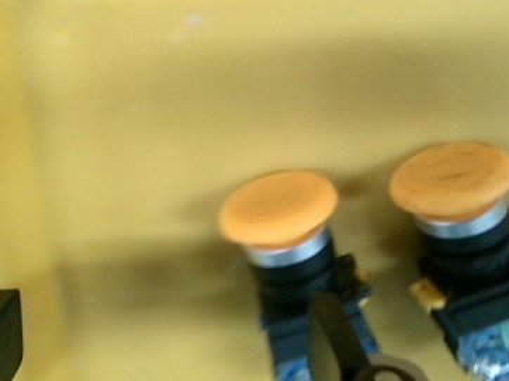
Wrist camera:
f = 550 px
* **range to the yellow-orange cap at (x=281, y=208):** 18.0 centimeters
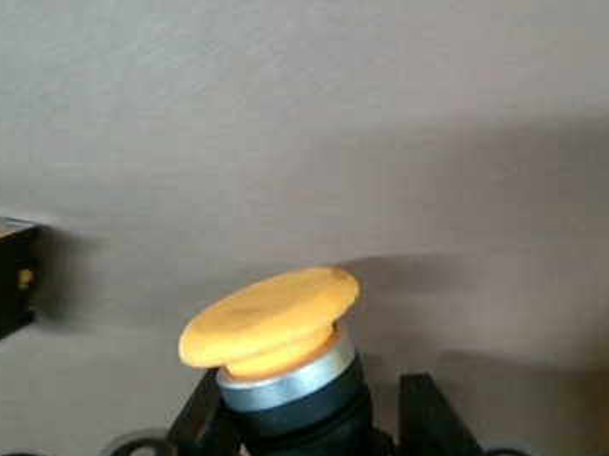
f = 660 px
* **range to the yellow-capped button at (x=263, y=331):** 13.2 centimeters
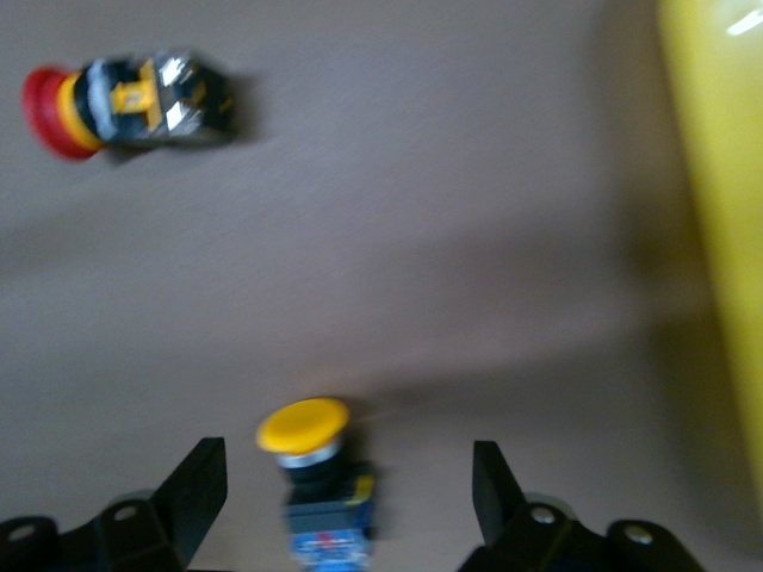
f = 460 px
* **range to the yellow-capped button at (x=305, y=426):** 20.7 centimeters
